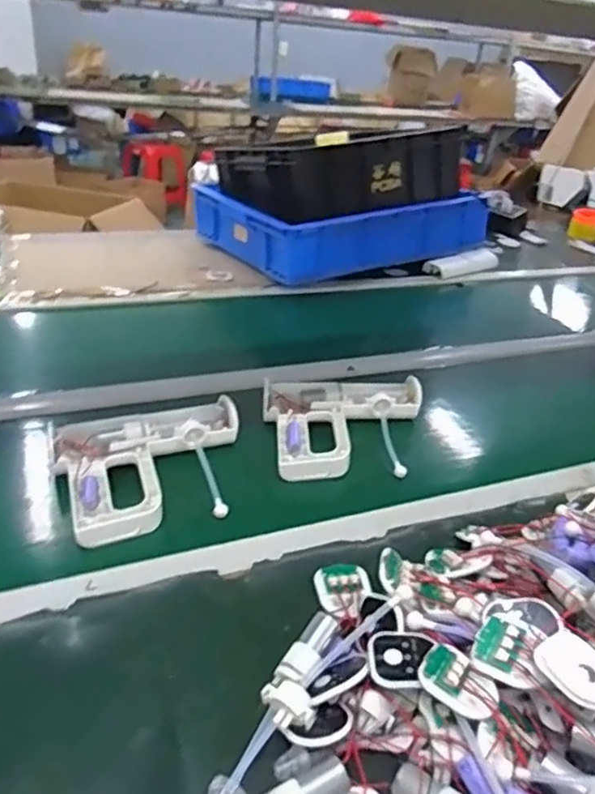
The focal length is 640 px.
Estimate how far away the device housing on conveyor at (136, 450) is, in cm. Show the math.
Opposite edges: (50, 469), (238, 434)
Real size ≈ 21.0 cm
Size in the image = √((238 - 50)² + (469 - 434)²) = 191 px
Depth = focal length · real size / size in the image = 640 · 21.0 / 191 = 70.4 cm
